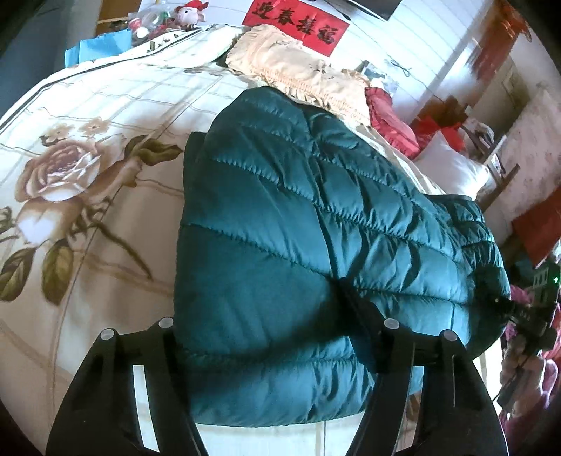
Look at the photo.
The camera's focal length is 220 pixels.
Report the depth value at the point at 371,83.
approximately 90.1 cm

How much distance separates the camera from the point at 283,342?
approximately 8.8 cm

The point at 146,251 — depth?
approximately 15.2 cm

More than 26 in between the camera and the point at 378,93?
yes

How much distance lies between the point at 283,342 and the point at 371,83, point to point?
approximately 128.1 cm

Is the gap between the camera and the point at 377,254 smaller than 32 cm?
yes

